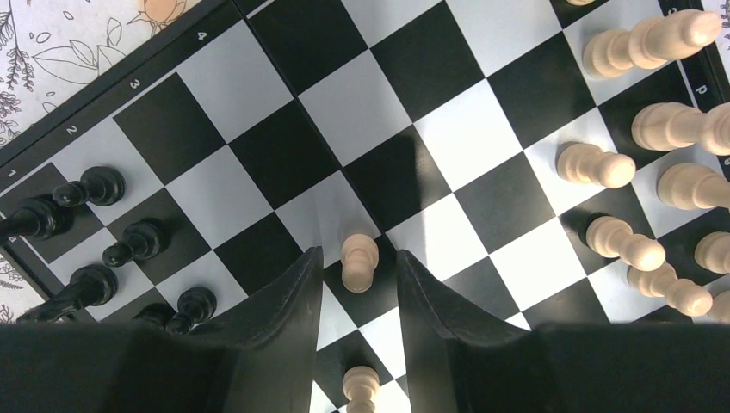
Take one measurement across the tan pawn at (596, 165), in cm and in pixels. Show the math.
Physical size: about 2.8 cm
Opposite edges: (558, 161), (635, 170)
Apparent size = sqrt((635 - 558)^2 + (170 - 161)^2) = 78 px
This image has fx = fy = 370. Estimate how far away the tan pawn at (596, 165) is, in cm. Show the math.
Depth = focal length * physical size / apparent size = 370 * 2.8 / 78 = 13.3 cm
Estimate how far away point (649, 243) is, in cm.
12.8
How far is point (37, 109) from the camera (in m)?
0.155
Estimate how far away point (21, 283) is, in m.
0.175
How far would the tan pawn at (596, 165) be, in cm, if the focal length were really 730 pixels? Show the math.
Depth = focal length * physical size / apparent size = 730 * 2.8 / 78 = 26.2 cm
